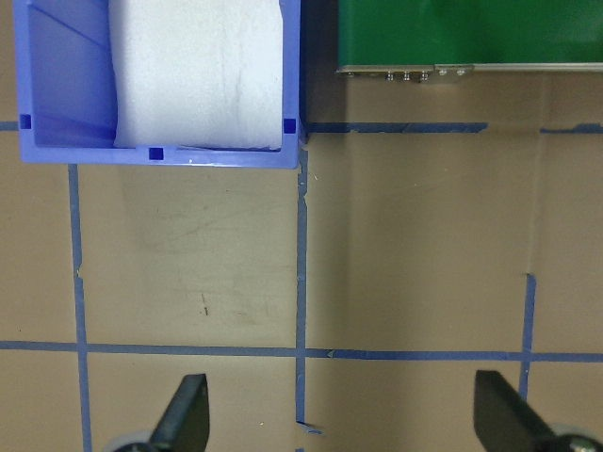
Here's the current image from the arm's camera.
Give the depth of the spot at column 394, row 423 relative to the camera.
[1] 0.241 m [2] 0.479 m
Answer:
2
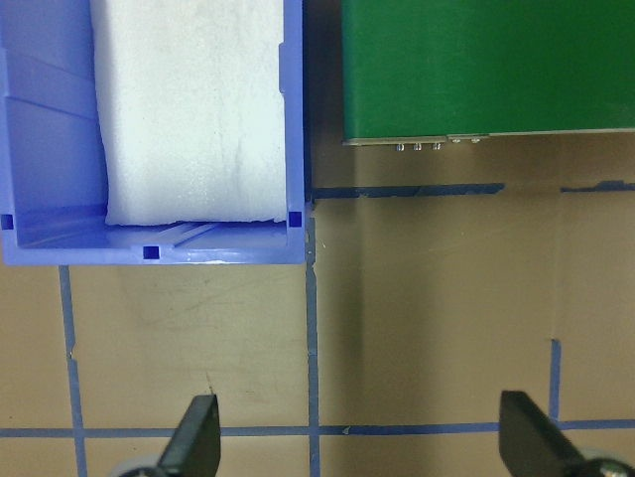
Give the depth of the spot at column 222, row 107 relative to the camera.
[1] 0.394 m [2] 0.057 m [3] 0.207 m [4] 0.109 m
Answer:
1
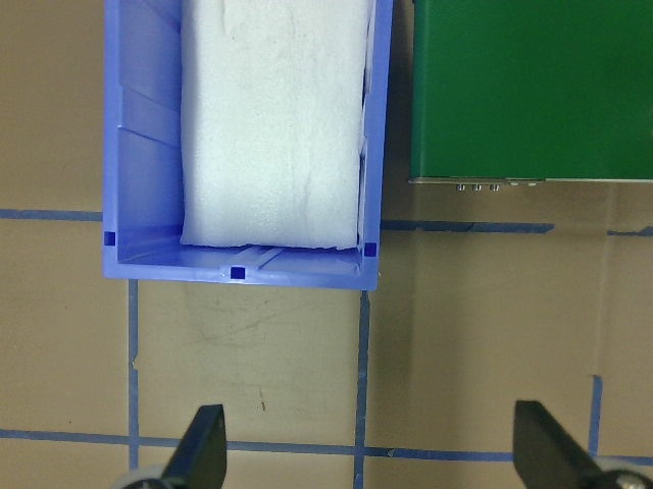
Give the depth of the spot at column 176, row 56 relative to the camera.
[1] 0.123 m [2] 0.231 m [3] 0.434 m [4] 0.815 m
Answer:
3
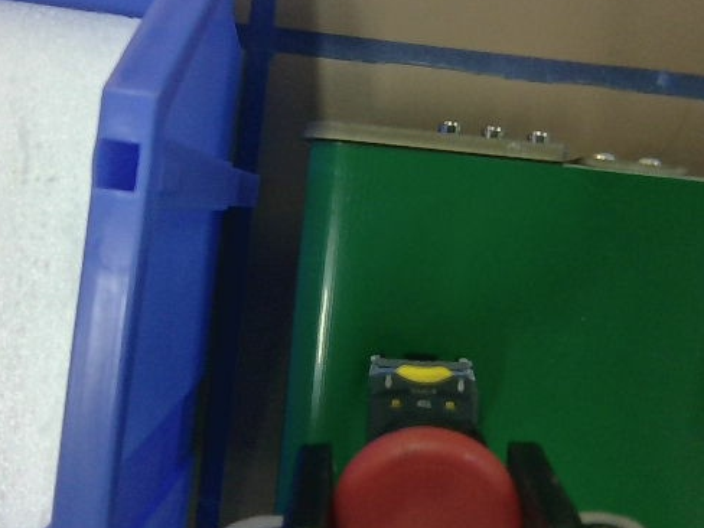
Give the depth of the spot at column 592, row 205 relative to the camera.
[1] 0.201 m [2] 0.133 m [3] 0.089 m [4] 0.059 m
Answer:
1
